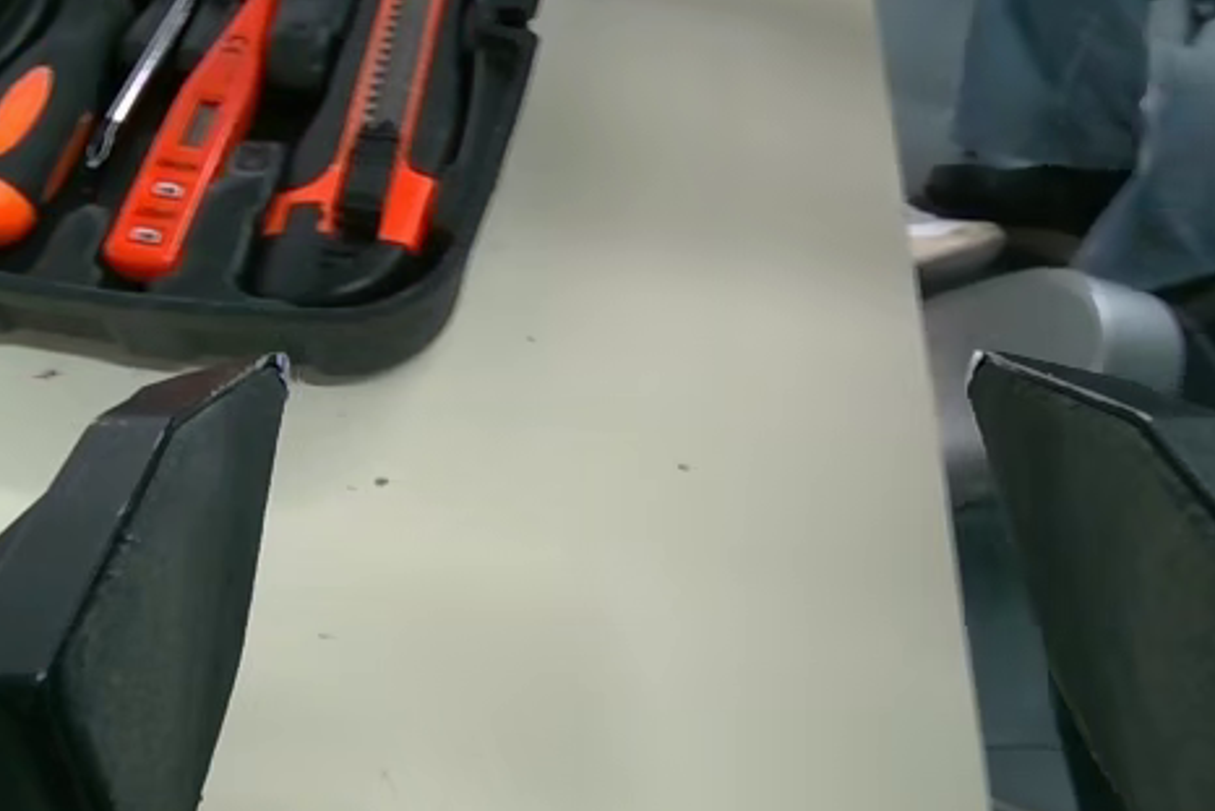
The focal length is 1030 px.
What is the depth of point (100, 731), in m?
0.063
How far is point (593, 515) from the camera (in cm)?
22.1
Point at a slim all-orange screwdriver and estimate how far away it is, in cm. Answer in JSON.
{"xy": [199, 139], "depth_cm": 24.9}
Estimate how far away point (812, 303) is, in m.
0.260
